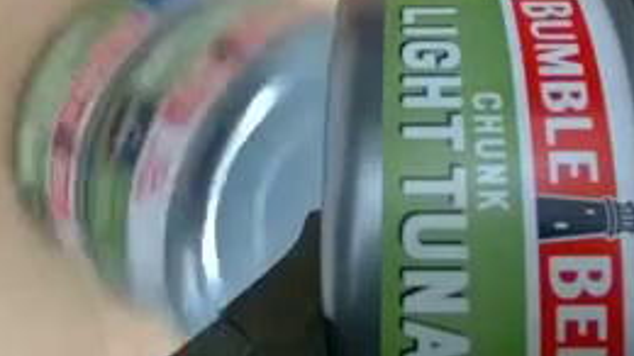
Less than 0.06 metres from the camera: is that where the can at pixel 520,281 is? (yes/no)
No.
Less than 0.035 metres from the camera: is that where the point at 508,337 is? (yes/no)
No.
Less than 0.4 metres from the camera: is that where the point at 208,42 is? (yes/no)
Yes.
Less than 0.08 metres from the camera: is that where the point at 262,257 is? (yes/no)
No.
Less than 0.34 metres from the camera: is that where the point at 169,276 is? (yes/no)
Yes.
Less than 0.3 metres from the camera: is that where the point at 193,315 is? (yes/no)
Yes.
